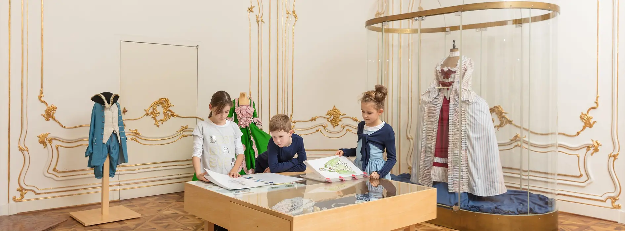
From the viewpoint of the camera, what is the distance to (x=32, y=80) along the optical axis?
4.10 meters

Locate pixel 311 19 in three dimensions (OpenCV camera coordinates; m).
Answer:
(-0.02, -1.23, 5.65)

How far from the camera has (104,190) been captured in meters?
3.83

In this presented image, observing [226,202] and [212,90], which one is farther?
[212,90]

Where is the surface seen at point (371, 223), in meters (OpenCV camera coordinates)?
(0.25, 0.47, 1.90)

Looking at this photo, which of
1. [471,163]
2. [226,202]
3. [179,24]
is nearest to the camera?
[226,202]

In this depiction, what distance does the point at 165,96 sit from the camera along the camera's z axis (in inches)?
192

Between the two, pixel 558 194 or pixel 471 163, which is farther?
pixel 558 194

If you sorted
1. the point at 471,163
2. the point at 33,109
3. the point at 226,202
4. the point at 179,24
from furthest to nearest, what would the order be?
the point at 179,24 > the point at 33,109 > the point at 471,163 > the point at 226,202

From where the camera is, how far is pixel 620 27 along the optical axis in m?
3.96

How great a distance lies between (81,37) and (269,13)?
2.13 metres

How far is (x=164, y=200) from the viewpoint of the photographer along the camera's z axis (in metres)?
4.59

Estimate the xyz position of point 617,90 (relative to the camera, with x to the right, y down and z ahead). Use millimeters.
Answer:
(2749, -225, 3986)

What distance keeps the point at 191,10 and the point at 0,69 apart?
1952 millimetres

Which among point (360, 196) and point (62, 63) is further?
point (62, 63)

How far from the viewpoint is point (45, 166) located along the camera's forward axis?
4.20m

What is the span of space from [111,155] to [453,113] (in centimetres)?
289

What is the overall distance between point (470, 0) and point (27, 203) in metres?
4.30

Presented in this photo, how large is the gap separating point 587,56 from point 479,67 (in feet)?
4.66

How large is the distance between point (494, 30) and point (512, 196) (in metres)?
1.30

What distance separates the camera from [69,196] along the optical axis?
4.31m

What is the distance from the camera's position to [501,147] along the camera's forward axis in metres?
3.47

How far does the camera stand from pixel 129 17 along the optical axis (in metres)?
4.63
